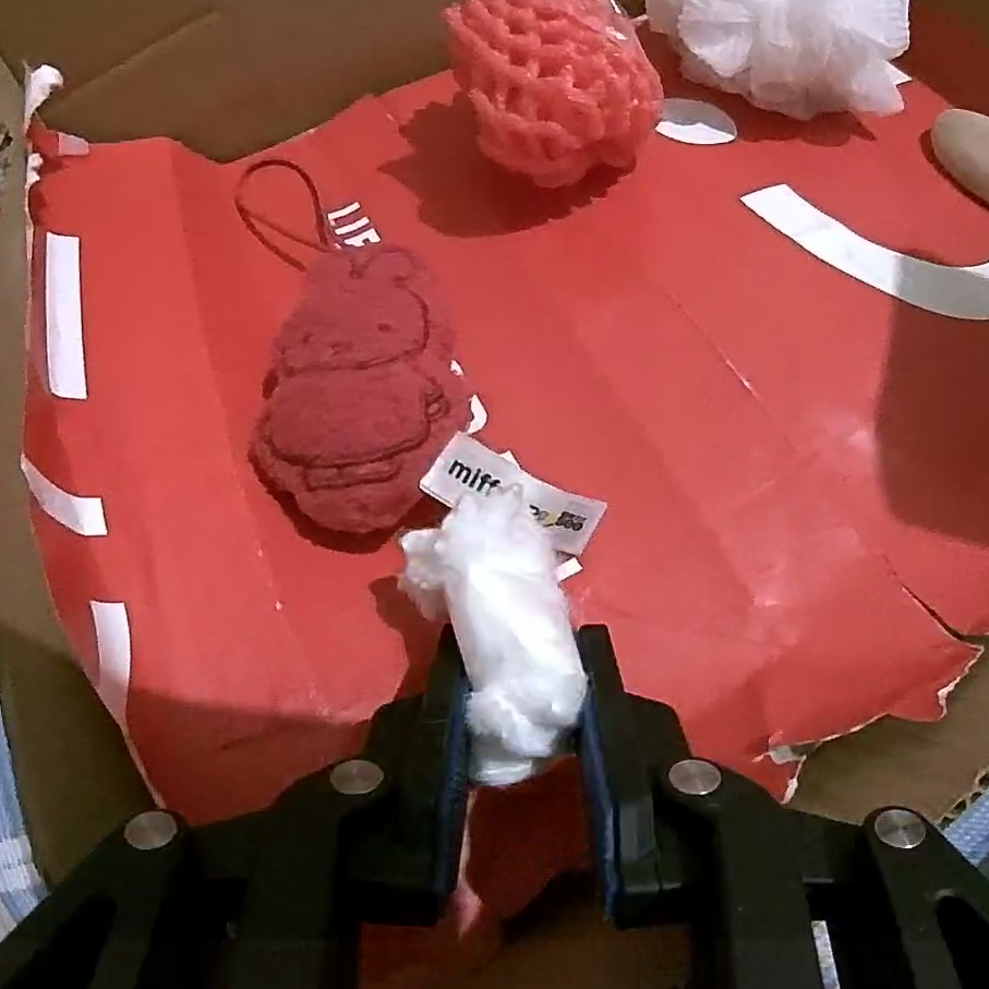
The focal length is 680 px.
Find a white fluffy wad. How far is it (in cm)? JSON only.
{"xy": [509, 626], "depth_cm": 10.1}
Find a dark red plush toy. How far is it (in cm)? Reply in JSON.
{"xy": [351, 408], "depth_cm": 12.7}
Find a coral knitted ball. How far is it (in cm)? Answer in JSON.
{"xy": [553, 75], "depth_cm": 14.7}
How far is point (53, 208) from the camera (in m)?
0.148
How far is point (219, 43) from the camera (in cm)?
17.2
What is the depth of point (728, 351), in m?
0.156
